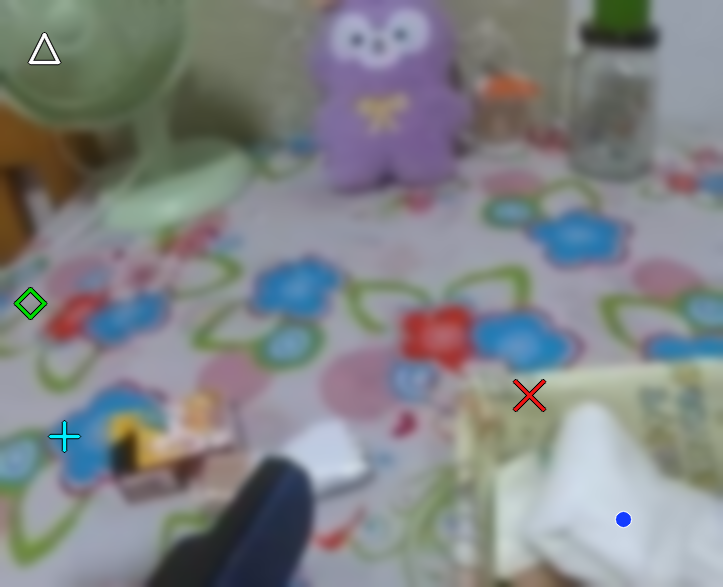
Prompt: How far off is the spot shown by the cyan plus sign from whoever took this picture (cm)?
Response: 40.8 cm.

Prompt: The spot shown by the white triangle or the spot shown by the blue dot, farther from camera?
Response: The spot shown by the white triangle.

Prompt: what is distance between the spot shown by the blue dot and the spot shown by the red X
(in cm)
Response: 6.7 cm.

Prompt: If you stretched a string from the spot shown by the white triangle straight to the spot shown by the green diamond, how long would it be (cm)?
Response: 21.0 cm.

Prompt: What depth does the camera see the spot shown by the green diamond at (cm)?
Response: 54.7 cm.

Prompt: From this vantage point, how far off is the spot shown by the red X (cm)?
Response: 25.1 cm.

